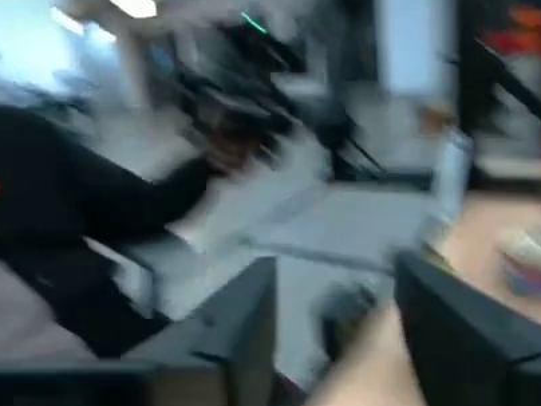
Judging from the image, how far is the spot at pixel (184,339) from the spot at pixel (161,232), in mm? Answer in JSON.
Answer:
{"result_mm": 587}
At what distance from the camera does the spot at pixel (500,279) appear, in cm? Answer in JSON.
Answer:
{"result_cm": 48.0}
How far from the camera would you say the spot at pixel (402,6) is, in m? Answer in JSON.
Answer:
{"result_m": 4.655}
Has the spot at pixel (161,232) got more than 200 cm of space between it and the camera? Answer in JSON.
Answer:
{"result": false}
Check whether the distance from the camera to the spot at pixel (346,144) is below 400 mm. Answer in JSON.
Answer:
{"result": false}
